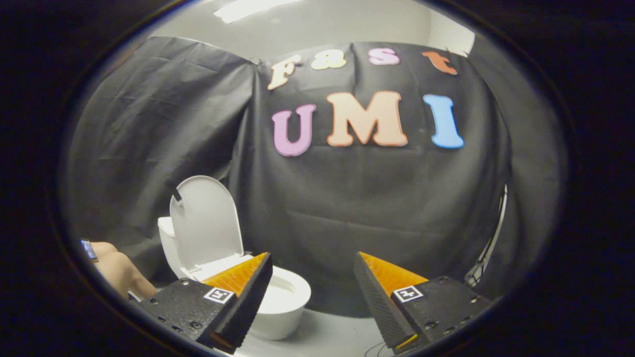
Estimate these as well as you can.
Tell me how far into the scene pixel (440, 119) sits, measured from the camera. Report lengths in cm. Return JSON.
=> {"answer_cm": 52.4}
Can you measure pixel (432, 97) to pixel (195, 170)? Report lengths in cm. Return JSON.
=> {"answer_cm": 129.7}
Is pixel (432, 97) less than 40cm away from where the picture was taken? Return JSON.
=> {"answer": false}
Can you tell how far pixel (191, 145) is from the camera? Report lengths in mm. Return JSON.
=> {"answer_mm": 728}
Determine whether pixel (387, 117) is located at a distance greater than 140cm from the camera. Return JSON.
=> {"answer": false}
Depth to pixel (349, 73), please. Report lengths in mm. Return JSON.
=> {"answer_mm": 705}
